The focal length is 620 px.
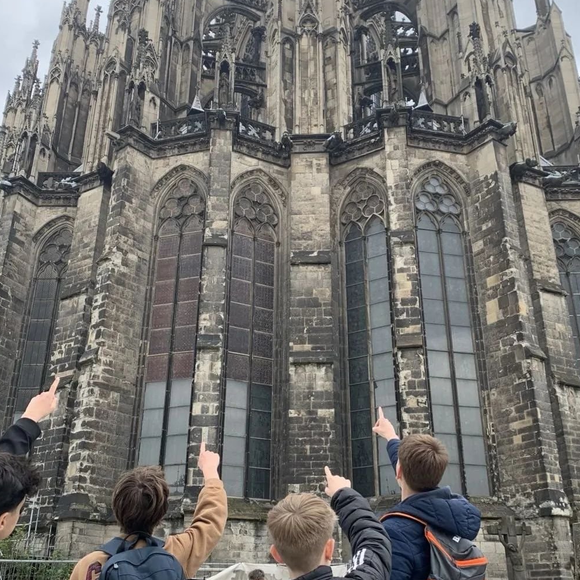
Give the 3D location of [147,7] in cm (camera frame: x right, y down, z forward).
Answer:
(-493, -979, 2164)

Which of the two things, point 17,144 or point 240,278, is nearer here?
point 240,278

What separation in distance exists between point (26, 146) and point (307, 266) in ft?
36.3

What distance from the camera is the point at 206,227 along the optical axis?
16.9 m

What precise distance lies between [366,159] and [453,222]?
3.21 m

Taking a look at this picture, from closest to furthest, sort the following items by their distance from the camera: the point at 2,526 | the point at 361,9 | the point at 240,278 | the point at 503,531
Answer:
the point at 2,526 < the point at 503,531 < the point at 240,278 < the point at 361,9

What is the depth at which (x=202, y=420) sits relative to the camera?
1447cm

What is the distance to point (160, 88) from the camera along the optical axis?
21.4 metres

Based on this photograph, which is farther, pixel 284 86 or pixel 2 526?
pixel 284 86

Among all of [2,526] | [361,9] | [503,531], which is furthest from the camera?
[361,9]

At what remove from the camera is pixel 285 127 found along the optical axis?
19849 millimetres

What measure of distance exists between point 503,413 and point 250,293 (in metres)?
7.41

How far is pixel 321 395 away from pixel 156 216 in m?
7.39

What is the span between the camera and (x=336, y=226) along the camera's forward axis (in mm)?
18652

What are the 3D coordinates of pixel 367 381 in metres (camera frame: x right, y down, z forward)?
(2.06, 2.44, 16.50)

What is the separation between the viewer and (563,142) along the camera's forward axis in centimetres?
2295

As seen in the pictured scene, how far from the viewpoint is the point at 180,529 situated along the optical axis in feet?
45.8

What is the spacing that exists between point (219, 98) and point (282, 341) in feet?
29.0

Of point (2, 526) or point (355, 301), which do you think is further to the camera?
point (355, 301)

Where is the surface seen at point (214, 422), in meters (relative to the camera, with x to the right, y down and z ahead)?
(-1.76, 3.08, 14.51)

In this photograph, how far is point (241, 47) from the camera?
27.3m

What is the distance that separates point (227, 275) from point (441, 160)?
7360mm

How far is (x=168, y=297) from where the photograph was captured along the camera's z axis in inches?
689
